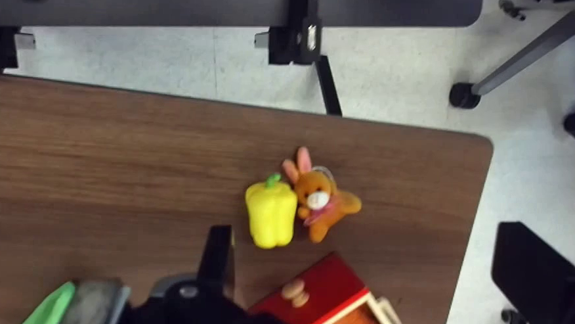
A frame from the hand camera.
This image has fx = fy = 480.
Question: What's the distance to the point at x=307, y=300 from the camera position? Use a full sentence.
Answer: The z-distance from the camera to the point at x=307, y=300 is 440 mm.

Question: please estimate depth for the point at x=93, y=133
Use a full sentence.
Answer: The scene depth at the point at x=93, y=133 is 418 mm.

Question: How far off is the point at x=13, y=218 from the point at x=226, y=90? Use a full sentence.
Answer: The vector from the point at x=226, y=90 to the point at x=13, y=218 has a length of 721 mm.

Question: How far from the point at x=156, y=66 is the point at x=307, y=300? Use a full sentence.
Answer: As the crow flies, the point at x=307, y=300 to the point at x=156, y=66 is 770 mm.

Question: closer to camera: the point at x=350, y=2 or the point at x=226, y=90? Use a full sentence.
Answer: Of the point at x=350, y=2 and the point at x=226, y=90, the shallower in depth is the point at x=350, y=2.

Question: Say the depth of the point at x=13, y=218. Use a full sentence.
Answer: The point at x=13, y=218 is at a depth of 421 mm.

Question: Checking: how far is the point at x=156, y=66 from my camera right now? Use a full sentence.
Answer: In this image, the depth of the point at x=156, y=66 is roughly 1063 mm.

